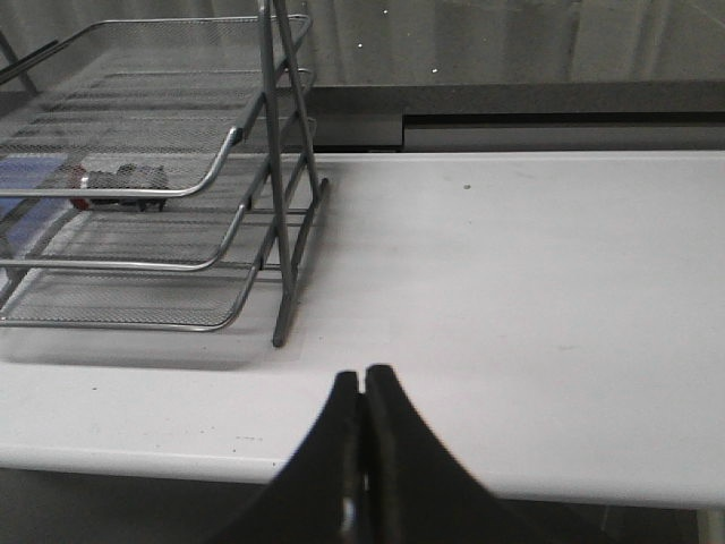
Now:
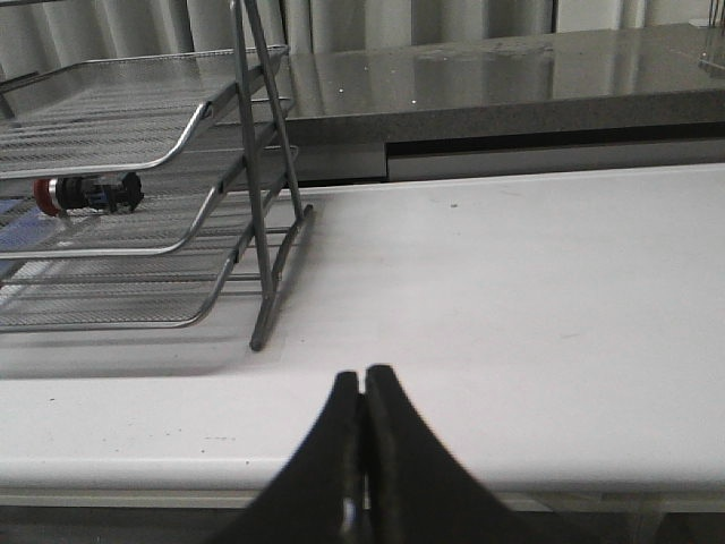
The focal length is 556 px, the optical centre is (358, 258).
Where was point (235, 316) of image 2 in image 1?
[256, 306]
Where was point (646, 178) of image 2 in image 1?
[659, 165]
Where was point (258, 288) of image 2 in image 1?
[279, 277]
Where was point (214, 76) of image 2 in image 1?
[235, 44]
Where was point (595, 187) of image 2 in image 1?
[608, 173]
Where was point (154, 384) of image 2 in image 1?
[186, 377]
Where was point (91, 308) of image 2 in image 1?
[121, 291]
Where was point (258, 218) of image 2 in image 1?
[280, 216]
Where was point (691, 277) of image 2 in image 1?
[688, 288]
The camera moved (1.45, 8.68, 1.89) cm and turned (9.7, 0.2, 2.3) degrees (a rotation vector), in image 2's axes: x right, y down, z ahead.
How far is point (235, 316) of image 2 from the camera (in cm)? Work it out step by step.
Same point in image 1: (256, 306)
Lens distortion: small
Corrected for the turn = (256, 306) rotated by (-9.7, -0.2, -2.3) degrees = (255, 408)
Disparity in y = 408 - 316 = 92 px
Pixels from centre = 408 - 258 = 150 px
Depth = (focal length * move down - pixels from centre * move ahead) / disparity = (556 * 8.68 - 150 * 1.89) / 92 = (4826.08 - 283.5) / 92 = 4542.58 / 92 = 49.4 cm
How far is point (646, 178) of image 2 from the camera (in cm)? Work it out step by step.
Same point in image 1: (659, 165)
Lens distortion: small
Corrected for the turn = (659, 165) rotated by (-9.7, -0.2, -2.3) degrees = (650, 248)
Disparity in y = 248 - 178 = 70 px
Pixels from centre = 248 - 258 = -10 px
Depth = (focal length * move down - pixels from centre * move ahead) / disparity = (556 * 8.68 - (-10) * 1.89) / 70 = (4826.08 - (-18.9)) / 70 = 4844.98 / 70 = 69.2 cm
